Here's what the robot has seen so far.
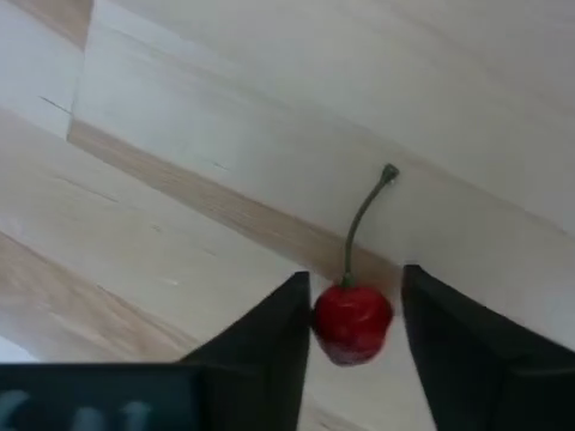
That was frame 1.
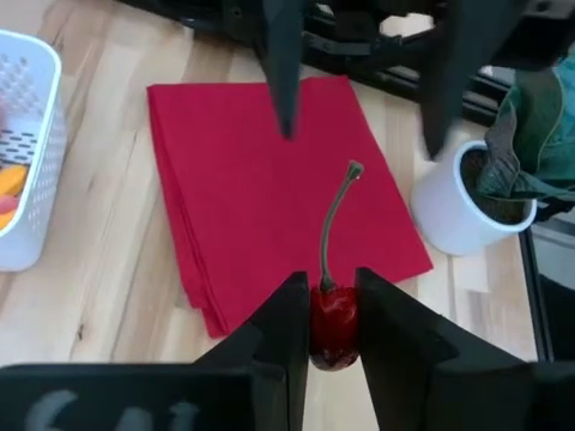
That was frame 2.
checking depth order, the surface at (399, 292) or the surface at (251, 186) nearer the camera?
the surface at (399, 292)
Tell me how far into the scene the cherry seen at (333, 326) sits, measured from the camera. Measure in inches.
approximately 3.6 inches
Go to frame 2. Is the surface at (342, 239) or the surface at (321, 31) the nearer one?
the surface at (342, 239)
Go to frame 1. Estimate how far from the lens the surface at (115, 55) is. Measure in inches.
approximately 4.2 inches
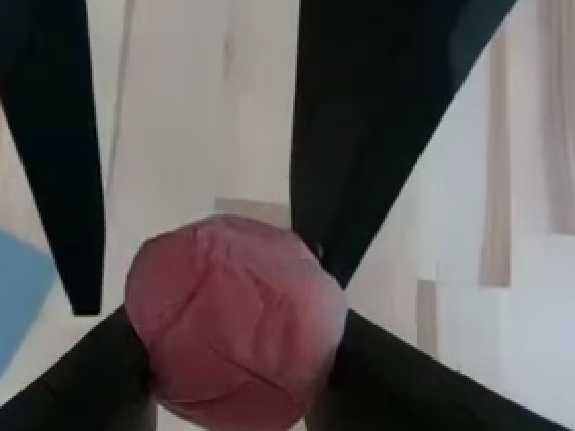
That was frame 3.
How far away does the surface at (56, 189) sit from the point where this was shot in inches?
approximately 3.1 inches
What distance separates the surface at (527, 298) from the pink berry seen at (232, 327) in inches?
approximately 10.0 inches
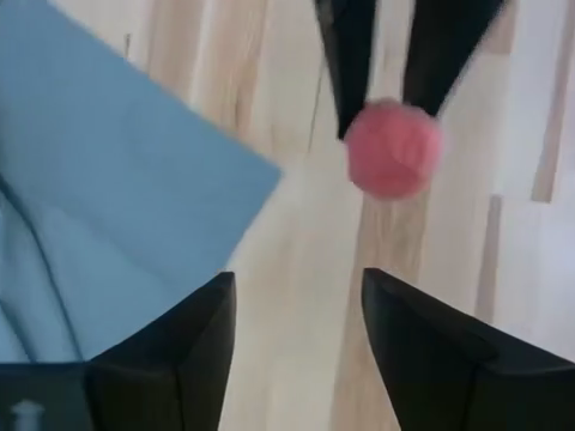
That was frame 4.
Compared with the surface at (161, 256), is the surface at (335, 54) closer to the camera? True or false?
true
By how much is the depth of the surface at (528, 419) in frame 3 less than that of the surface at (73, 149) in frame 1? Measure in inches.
2.0 inches
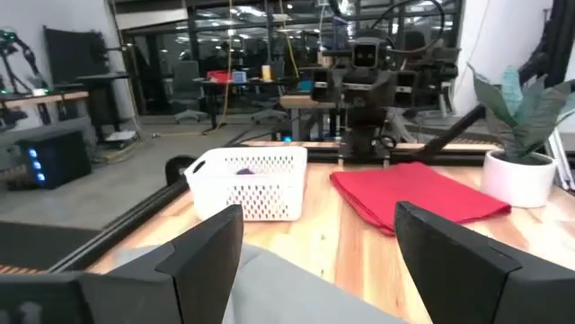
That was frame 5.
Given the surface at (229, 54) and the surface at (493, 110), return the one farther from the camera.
the surface at (229, 54)
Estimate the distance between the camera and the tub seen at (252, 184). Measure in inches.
approximately 17.4 inches
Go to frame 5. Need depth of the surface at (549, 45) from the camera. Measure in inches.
approximately 21.9 inches
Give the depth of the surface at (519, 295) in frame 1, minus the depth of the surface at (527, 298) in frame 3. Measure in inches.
-8.5 inches
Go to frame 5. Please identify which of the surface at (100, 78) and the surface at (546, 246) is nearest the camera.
the surface at (546, 246)
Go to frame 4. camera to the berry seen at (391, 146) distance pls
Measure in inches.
approximately 4.2 inches
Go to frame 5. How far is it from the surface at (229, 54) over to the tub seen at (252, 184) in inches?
approximately 184.3 inches
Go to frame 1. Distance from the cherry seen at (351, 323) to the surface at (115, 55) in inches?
approximately 3.7 inches
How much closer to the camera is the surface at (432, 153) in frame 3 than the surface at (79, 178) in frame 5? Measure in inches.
111.0 inches
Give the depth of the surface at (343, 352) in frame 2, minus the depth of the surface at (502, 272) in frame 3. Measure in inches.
-8.4 inches
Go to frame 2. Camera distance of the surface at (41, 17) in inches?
approximately 14.4 inches
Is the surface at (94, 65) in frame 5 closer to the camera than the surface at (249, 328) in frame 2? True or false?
false
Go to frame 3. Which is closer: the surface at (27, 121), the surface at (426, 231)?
the surface at (27, 121)
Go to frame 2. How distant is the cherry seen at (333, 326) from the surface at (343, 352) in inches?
approximately 0.3 inches
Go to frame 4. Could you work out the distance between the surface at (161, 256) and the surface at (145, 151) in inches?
approximately 2.9 inches
